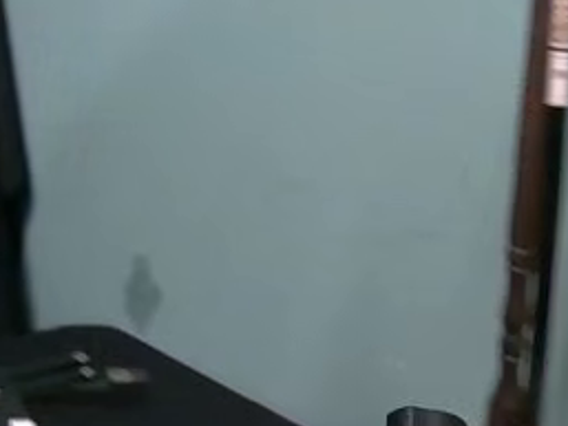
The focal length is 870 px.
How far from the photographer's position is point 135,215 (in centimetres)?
78.6

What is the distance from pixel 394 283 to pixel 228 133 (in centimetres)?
19.1

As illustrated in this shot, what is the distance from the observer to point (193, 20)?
0.685m

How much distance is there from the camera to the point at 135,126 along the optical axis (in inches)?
30.17

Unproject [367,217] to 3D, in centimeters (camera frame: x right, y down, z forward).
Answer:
(5.6, 0.3, 56.6)

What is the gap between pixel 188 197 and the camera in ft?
2.363

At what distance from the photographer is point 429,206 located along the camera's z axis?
524 millimetres

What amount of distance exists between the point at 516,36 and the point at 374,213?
0.151 metres

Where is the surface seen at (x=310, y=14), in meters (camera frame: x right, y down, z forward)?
(0.019, -0.130, 0.585)

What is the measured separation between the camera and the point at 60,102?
863 millimetres

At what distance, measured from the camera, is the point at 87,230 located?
33.77 inches

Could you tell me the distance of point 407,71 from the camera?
527 mm

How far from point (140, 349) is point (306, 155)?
0.916 ft

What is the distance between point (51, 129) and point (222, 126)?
0.902 feet

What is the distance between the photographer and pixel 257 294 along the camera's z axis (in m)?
0.668

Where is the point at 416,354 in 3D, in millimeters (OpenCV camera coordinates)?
(85, 90, 546)

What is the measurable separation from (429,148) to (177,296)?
312mm

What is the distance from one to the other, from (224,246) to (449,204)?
232 millimetres
